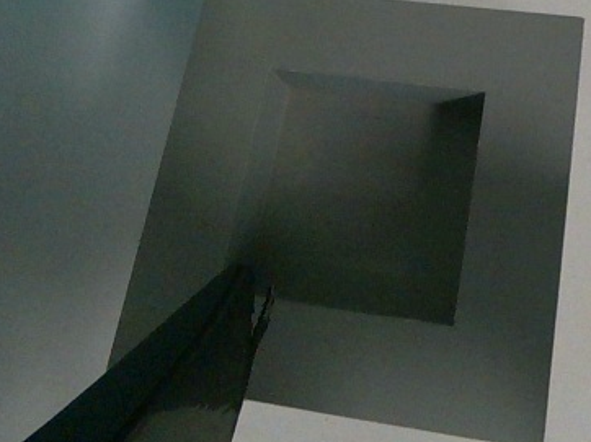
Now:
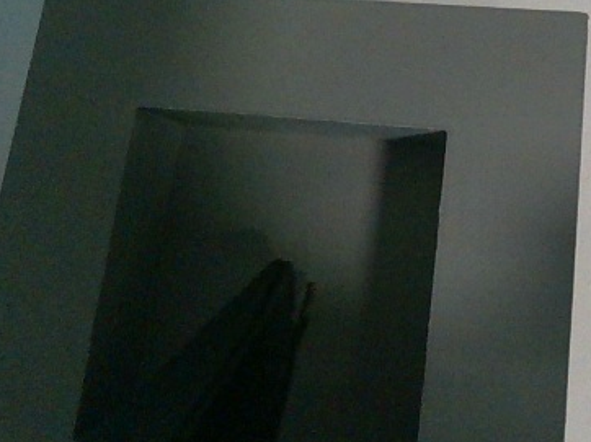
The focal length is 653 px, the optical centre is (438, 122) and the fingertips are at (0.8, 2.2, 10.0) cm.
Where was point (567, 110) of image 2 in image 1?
[566, 83]
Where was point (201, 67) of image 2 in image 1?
[316, 43]
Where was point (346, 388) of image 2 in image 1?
[406, 268]
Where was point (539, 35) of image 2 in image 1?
[548, 32]
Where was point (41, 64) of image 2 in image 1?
[204, 37]
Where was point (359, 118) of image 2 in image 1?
[425, 81]
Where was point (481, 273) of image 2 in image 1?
[507, 184]
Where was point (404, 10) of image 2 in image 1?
[452, 10]
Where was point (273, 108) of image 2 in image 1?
[365, 72]
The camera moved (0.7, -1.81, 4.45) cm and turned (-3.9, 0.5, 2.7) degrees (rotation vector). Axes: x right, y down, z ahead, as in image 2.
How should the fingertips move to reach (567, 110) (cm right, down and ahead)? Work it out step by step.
Match in image 1: (566, 83)
Lens distortion: small
Corrected for the turn = (566, 83) rotated by (3.9, -0.5, -2.7) degrees = (558, 32)
Shift in y = 32 - 110 = -78 px
Pixels from centre = 32 - 122 = -90 px
Depth = (focal length × move down - pixels from centre × move ahead) / shift = (653 × (-1.81) - (-90) × 4.45) / (-78) = (-1181.93 - (-400.5)) / (-78) = -781.43 / (-78) = 10.0 cm
Right of the camera = (x - centre x) × depth / focal length = (567 - 438) × 10.0 / 653 = 2.0 cm
Down from the camera = (y - centre y) × depth / focal length = (110 - 122) × 10.0 / 653 = -0.2 cm
Offset = (right, down, depth) - fingertips = (2.0, -0.2, 10.0) - (0.8, 2.2, 10.0) = (1.2, -2.4, 0.0) cm
Between the fingers? no
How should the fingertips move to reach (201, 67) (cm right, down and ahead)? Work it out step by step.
Match in image 1: (316, 43)
Lens distortion: small
Corrected for the turn = (316, 43) rotated by (3.9, -0.5, -2.7) degrees = (304, 3)
Shift in x = 304 - 201 = 103 px
Pixels from centre = 304 - 438 = -134 px
Depth = (focal length × move right - pixels from centre × move ahead) / shift = (653 × 0.7 - (-134) × 4.45) / 103 = (457.1 - (-596.3)) / 103 = 1053.4 / 103 = 10.2 cm
Right of the camera = (x - centre x) × depth / focal length = (201 - 438) × 10.2 / 653 = -3.7 cm
Down from the camera = (y - centre y) × depth / focal length = (67 - 122) × 10.2 / 653 = -0.9 cm
Offset = (right, down, depth) - fingertips = (-3.7, -0.9, 10.2) - (0.8, 2.2, 10.0) = (-4.5, -3.1, 0.2) cm
Between the fingers? no
